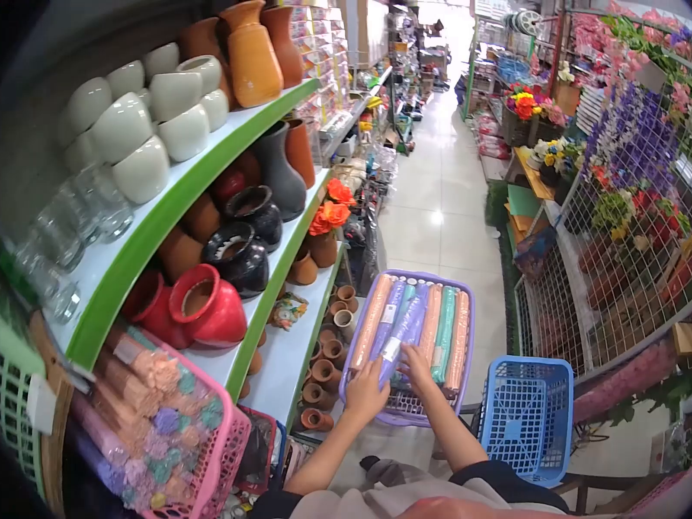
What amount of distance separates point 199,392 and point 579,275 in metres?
1.365

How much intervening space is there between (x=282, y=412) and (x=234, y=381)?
378 mm

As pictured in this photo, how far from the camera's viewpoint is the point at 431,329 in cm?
70.7

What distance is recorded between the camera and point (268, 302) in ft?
1.980

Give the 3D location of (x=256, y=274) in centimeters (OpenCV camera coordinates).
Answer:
(-19.9, 3.4, 56.3)

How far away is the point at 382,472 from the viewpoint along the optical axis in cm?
91.8

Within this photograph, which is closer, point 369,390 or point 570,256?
point 369,390

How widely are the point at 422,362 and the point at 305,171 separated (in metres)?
0.619

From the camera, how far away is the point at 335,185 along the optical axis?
0.905m

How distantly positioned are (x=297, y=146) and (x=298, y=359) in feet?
2.333

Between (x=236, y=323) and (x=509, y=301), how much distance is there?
172.1 cm

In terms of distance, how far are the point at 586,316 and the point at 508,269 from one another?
3.477 ft

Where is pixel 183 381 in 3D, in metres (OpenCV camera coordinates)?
(-0.259, 0.191, 0.327)

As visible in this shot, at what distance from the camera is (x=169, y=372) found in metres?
0.294

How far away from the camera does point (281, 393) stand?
0.818m

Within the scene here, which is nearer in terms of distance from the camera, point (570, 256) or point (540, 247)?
point (570, 256)

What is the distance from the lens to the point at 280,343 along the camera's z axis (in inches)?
37.30

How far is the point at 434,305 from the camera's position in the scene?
2.454 feet

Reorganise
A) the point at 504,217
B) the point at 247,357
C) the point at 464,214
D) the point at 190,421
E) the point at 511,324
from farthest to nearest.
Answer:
the point at 464,214, the point at 504,217, the point at 511,324, the point at 247,357, the point at 190,421

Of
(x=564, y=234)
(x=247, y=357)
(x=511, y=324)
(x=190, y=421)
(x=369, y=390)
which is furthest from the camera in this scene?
(x=511, y=324)

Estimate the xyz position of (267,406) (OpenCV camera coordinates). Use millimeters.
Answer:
(-280, 503, 784)

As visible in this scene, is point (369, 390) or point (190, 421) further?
point (369, 390)

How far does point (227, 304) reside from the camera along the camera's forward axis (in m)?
0.458
